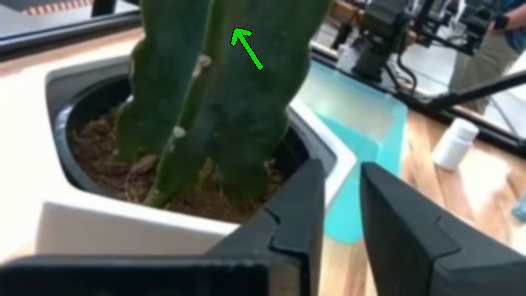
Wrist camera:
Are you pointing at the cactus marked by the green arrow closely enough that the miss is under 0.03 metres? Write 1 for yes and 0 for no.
0
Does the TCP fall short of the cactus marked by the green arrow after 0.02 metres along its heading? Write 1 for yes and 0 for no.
1
